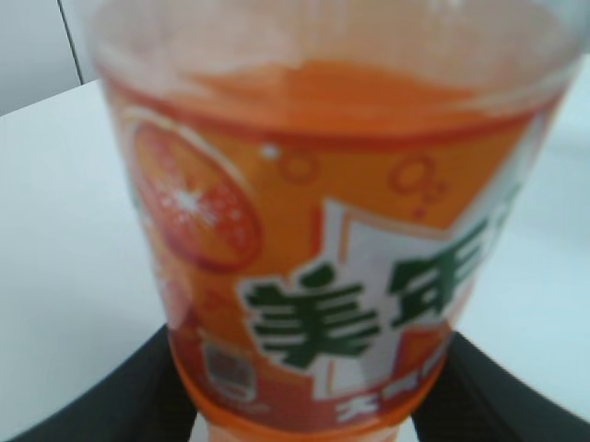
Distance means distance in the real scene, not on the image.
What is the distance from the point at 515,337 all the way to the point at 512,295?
28 millimetres

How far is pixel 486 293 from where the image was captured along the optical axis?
23.5 cm

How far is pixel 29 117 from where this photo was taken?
1.332 feet

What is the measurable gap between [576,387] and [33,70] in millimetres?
561

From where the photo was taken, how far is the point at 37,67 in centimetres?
50.8

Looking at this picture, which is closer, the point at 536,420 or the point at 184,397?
the point at 536,420

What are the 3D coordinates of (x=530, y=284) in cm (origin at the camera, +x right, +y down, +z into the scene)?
(12.4, 4.1, 24.1)

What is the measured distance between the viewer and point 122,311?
22.4 centimetres

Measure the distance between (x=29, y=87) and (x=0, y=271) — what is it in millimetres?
336

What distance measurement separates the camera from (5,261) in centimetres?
25.4

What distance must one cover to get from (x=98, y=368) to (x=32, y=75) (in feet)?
1.401

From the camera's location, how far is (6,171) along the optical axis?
1.086 ft

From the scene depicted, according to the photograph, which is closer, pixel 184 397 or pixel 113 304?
pixel 184 397

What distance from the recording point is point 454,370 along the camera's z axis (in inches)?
3.41

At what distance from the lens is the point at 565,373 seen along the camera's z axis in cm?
19.7

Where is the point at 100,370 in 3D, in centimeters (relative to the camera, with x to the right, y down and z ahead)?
(-8.5, 7.2, 19.9)

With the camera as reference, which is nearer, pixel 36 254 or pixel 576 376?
pixel 576 376
